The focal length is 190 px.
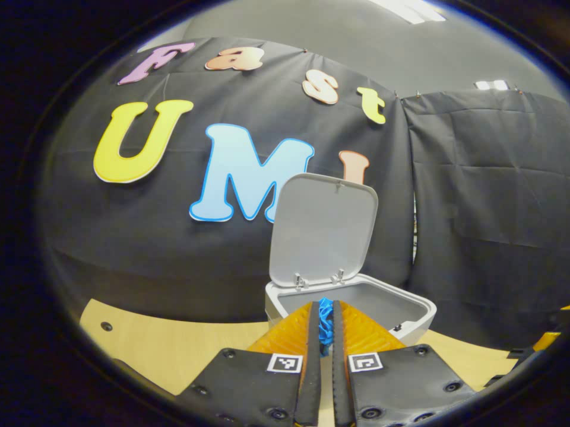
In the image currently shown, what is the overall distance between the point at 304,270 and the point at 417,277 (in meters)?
0.761

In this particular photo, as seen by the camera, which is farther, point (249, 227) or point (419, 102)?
point (419, 102)

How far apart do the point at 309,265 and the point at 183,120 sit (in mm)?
574

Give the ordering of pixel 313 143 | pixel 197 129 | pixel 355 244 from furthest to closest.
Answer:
pixel 313 143 > pixel 197 129 > pixel 355 244

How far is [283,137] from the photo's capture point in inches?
24.26

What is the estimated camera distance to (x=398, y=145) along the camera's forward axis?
2.672 feet

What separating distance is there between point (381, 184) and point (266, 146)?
549 mm

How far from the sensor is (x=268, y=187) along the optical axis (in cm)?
58.6

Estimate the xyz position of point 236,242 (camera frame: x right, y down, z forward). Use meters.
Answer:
(-0.144, 0.095, 0.537)

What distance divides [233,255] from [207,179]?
256 mm

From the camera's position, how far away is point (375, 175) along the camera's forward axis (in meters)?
0.780

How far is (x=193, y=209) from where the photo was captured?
488 millimetres

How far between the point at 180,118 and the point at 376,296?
72.9 centimetres

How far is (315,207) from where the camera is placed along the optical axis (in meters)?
0.293

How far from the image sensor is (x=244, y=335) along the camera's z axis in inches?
17.59

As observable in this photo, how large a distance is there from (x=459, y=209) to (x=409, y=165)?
377mm

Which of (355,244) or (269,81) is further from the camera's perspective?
(269,81)

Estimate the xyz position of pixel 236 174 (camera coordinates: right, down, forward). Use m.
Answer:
(-0.148, -0.129, 0.540)

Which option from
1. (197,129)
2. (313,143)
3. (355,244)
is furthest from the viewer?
(313,143)

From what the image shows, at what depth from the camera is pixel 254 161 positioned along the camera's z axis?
22.03 inches

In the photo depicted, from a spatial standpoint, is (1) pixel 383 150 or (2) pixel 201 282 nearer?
(2) pixel 201 282

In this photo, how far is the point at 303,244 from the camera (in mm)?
299

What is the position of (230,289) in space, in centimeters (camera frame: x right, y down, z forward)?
(-18.1, 26.3, 53.2)
